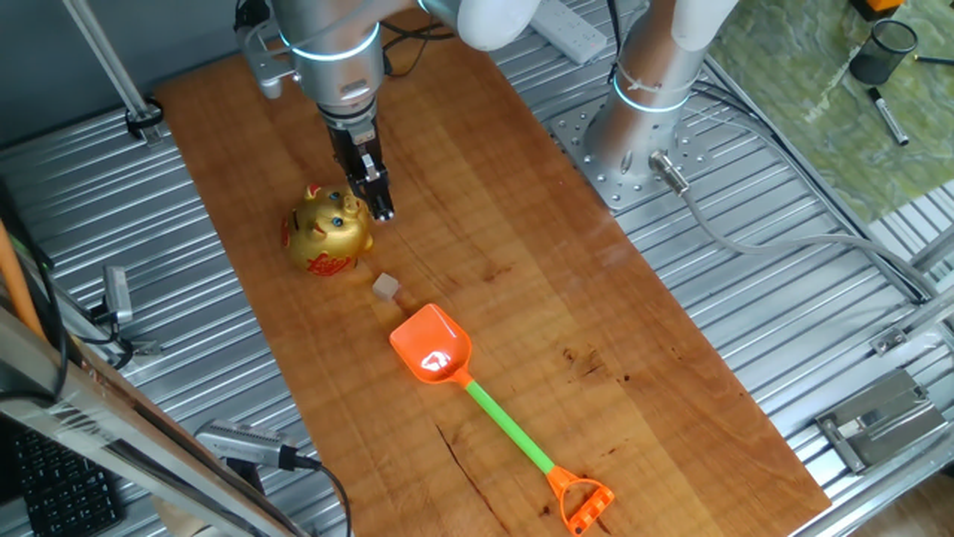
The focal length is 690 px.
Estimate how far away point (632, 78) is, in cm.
105.0
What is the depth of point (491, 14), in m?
0.623
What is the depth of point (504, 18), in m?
0.638
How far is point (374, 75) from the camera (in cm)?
73.9
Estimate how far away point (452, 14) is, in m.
0.635
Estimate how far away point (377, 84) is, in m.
0.754
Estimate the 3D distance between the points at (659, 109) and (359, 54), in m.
0.556
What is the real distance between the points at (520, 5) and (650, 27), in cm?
39.8
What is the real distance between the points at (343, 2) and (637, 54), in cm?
53.0
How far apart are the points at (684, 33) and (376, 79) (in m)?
0.450
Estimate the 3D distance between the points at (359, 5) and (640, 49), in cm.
50.5
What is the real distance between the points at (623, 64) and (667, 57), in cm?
8.7
